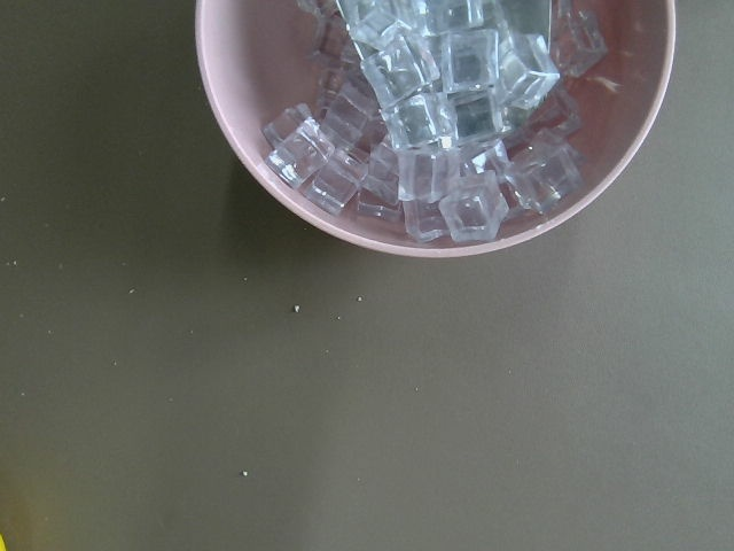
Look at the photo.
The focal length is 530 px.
Okay, the point at (273, 48) versus the point at (40, 158): which one's closer to the camera?
the point at (273, 48)
Okay, the point at (379, 57) versus the point at (438, 364): which one's closer to the camera?
the point at (379, 57)
Straight-line distance, the point at (34, 502) to the point at (532, 535)?
roughly 0.293 meters
